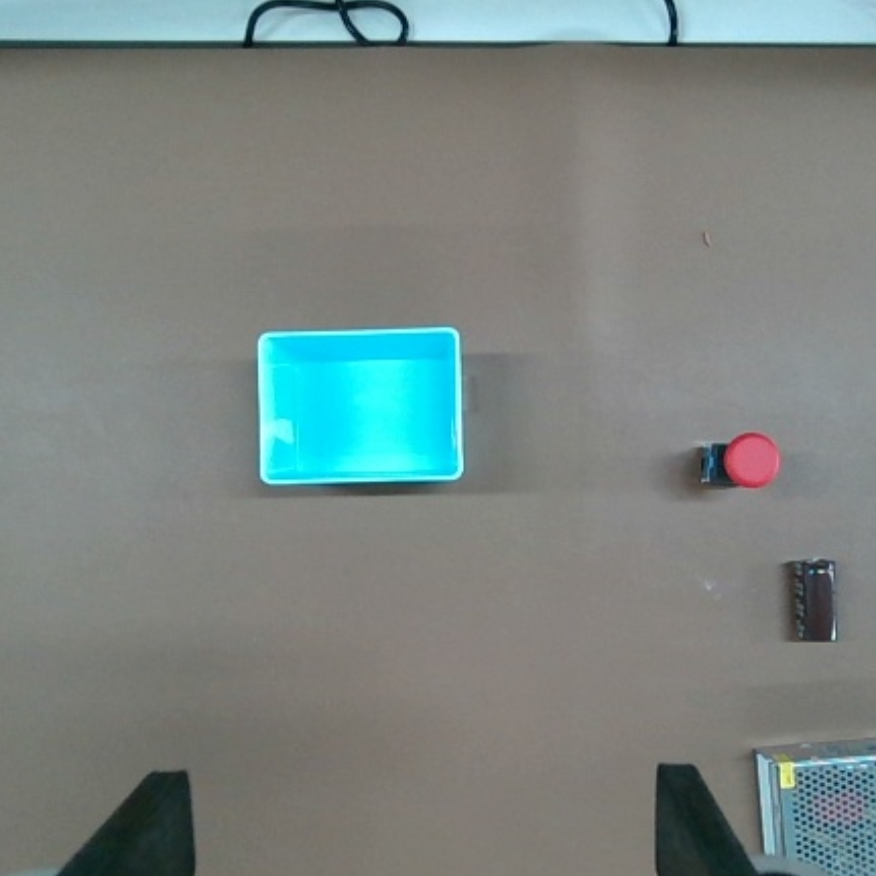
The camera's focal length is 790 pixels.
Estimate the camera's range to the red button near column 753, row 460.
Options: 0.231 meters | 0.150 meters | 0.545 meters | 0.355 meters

0.545 meters

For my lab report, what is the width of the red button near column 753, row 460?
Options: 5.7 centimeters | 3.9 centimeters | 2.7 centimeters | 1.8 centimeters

3.9 centimeters

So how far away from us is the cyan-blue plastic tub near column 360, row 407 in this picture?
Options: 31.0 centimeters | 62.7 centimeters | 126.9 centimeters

62.7 centimeters

